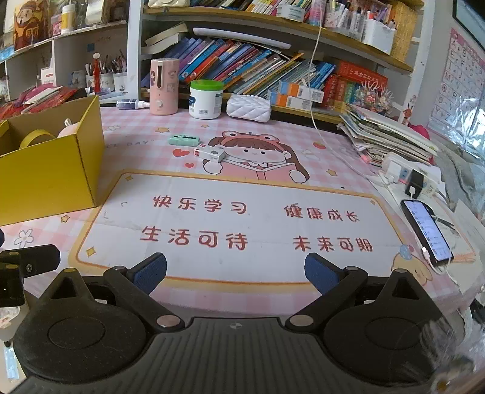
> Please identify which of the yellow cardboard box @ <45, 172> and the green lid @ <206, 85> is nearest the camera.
the yellow cardboard box
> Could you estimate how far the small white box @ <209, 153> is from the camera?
roughly 42.4 centimetres
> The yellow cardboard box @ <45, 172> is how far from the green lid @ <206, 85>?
roughly 45.2 centimetres
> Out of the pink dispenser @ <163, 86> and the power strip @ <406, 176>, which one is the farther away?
the pink dispenser
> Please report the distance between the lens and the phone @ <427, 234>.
roughly 31.1 centimetres
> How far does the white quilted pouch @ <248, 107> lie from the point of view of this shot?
roughly 59.7 centimetres
